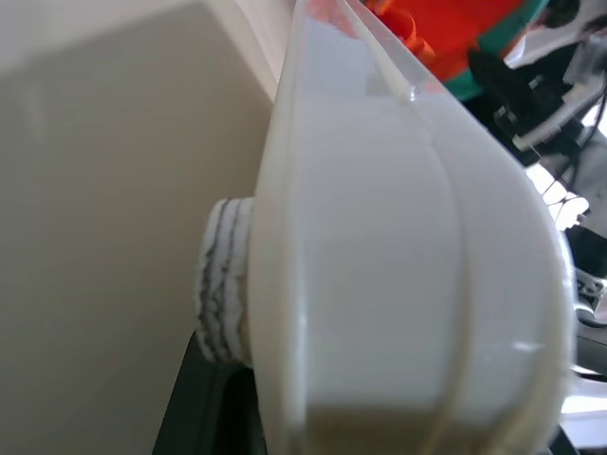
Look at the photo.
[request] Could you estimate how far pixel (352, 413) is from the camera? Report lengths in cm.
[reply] It's about 6.3 cm away.
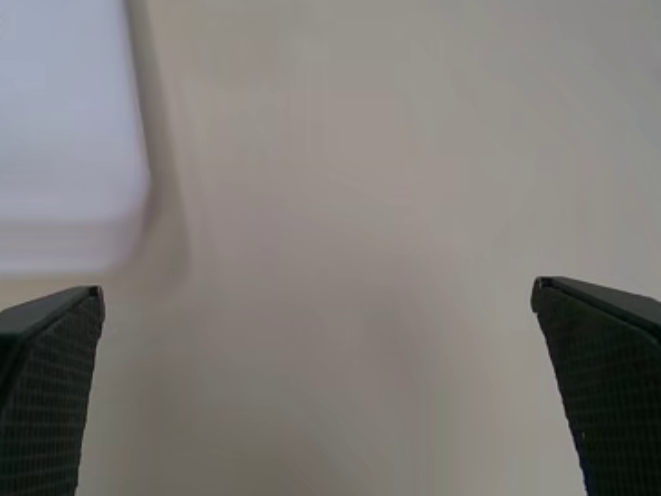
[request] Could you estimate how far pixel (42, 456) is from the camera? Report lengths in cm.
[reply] It's about 7.2 cm away.
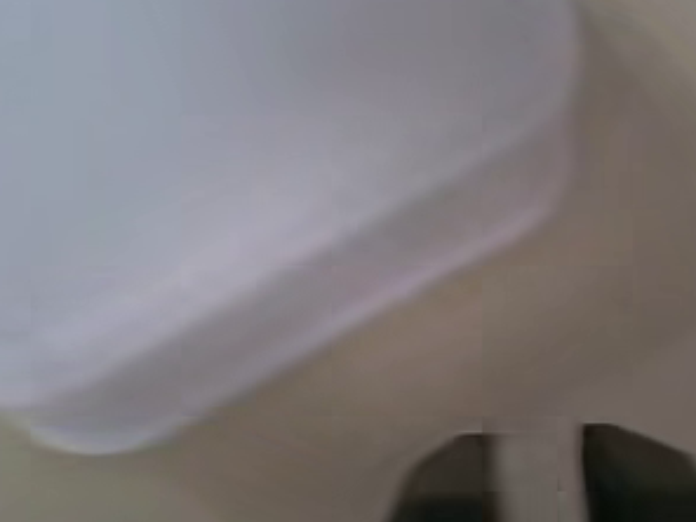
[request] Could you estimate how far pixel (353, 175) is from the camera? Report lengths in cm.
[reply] It's about 10.3 cm away.
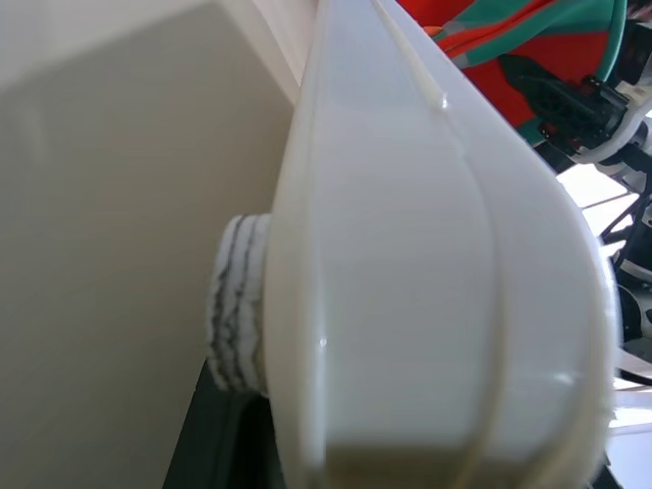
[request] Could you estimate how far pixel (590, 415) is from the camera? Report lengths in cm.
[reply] It's about 6.3 cm away.
